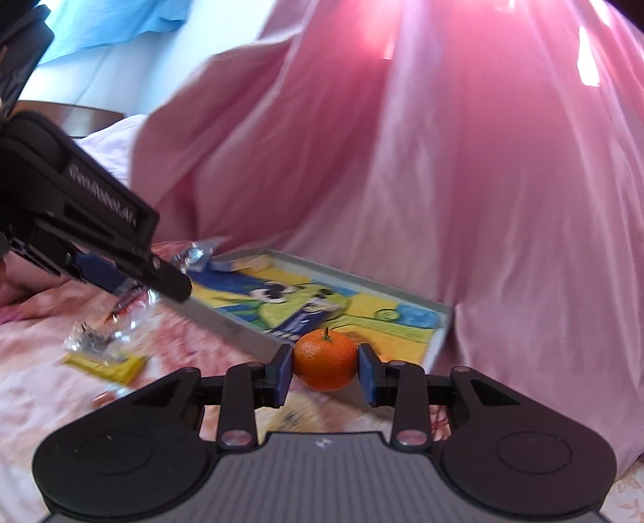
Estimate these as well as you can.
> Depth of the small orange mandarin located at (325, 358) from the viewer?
Around 4.8 inches.
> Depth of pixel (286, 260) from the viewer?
Around 21.4 inches.
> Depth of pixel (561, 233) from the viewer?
Around 14.3 inches.
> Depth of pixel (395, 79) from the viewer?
Around 15.7 inches.
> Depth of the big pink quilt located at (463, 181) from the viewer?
Around 16.0 inches.
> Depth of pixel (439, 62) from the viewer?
Around 13.9 inches.
